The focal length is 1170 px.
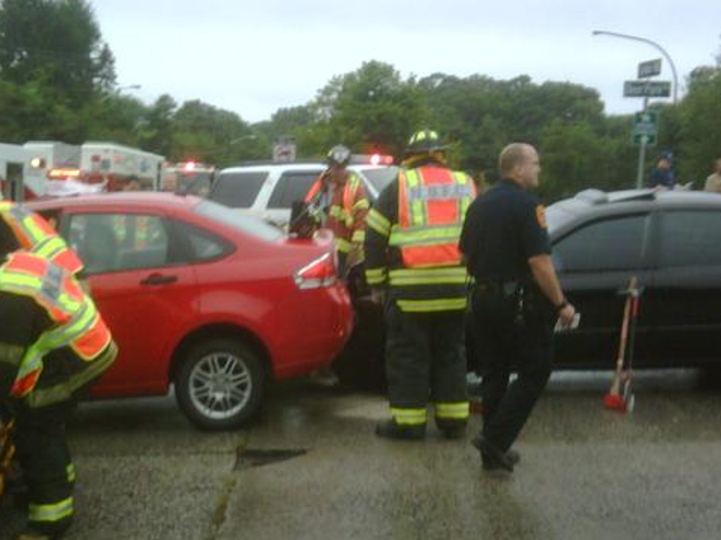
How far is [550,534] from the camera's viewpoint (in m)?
5.42

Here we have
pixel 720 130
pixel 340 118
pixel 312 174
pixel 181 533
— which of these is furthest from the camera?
pixel 340 118

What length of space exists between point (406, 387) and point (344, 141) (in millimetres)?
55712

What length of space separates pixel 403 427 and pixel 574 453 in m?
1.04

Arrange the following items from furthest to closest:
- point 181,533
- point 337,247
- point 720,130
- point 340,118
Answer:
1. point 340,118
2. point 720,130
3. point 337,247
4. point 181,533

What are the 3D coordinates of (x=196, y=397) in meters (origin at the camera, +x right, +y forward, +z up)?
(-1.05, 7.45, -0.81)

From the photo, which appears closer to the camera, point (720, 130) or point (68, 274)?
point (68, 274)

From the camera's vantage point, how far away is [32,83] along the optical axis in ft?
221

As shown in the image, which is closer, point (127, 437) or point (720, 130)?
point (127, 437)

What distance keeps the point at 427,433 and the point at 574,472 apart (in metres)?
1.24

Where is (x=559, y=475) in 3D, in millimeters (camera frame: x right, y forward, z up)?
(1081, 6368, -1118)

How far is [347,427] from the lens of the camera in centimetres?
764

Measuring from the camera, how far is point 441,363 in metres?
7.22

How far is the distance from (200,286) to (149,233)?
519 mm

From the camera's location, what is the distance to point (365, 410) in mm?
8175

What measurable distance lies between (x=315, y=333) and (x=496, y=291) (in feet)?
5.35

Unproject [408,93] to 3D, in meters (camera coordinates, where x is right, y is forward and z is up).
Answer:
(2.76, 68.38, 10.27)

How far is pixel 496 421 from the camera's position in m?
6.33

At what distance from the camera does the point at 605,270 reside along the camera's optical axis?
824cm

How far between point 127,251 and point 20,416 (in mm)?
2275

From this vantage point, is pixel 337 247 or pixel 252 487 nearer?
pixel 252 487

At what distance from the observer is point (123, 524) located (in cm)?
564

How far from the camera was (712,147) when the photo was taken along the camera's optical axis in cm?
3396
